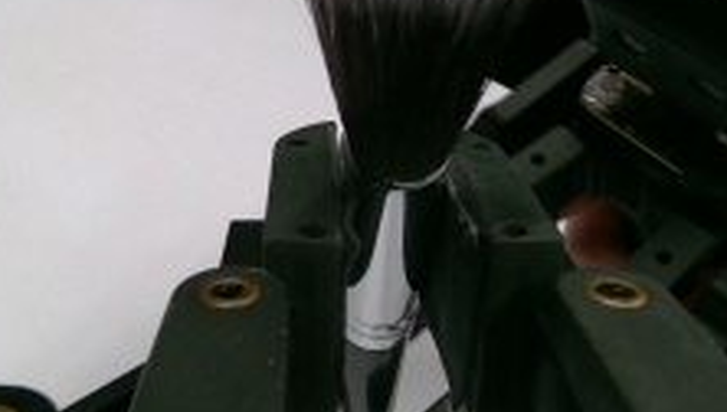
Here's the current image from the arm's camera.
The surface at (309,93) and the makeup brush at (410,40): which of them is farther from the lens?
the surface at (309,93)
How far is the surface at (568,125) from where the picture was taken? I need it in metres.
0.194 metres
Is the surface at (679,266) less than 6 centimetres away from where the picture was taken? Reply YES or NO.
NO
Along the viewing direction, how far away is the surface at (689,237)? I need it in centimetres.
16.0 centimetres
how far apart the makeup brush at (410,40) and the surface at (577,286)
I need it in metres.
0.032 metres
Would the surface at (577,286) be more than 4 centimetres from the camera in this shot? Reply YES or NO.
YES
